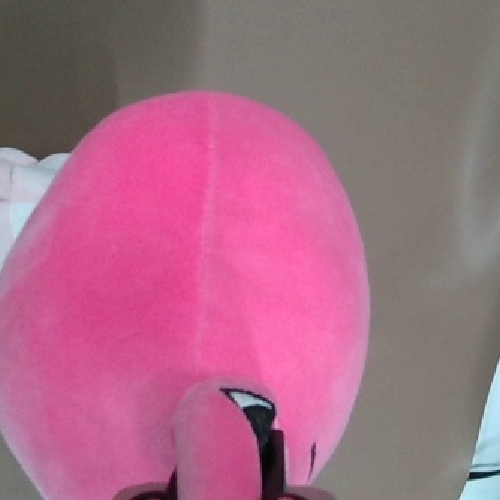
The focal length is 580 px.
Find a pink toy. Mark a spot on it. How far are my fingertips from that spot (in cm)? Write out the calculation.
Where the fingertips would meet: pixel (236, 487), depth ≈ 16.4 cm
Pink toy: pixel (183, 283), depth ≈ 17.2 cm
Forward = object depth − fingertip depth = 17.2 − 16.4 = 0.8 cm
Right of the fingertips ≈ -1.6 cm
Down from the fingertips ≈ -5.8 cm
Total distance = √(forward² + right² + down²) = √(0.8² + (-1.6)² + (-5.8)²) = 6.1 cm
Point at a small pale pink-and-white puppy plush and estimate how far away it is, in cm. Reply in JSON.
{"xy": [3, 183], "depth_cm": 34.0}
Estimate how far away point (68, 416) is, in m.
0.166
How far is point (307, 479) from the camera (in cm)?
16.9
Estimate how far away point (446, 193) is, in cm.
58.2
